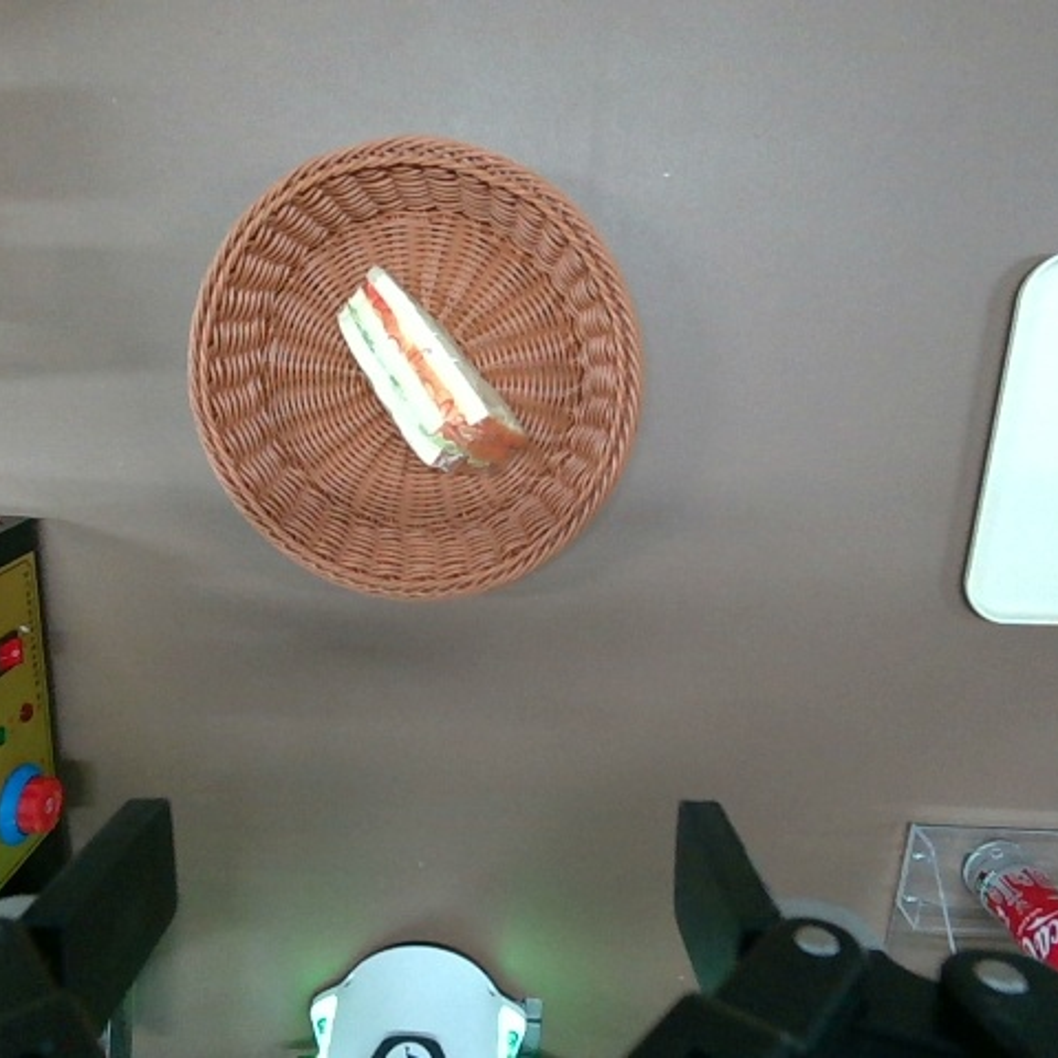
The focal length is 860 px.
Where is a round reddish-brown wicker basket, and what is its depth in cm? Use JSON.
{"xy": [272, 441], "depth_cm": 60.1}
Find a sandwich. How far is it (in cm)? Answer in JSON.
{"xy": [426, 371], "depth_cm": 50.3}
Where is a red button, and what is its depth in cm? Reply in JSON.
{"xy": [9, 653], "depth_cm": 61.4}
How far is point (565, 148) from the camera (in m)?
0.561
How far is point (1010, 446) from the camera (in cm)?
60.4
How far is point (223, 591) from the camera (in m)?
0.651
